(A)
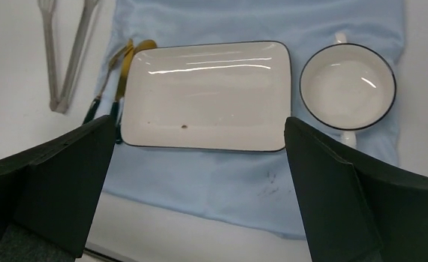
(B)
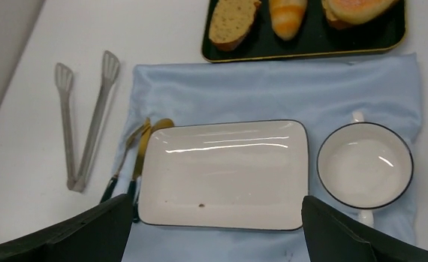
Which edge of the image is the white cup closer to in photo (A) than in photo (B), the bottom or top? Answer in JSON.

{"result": "top"}

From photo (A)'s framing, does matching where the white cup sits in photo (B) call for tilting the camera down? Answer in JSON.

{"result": "no"}

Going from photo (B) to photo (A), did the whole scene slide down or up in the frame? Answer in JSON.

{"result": "up"}

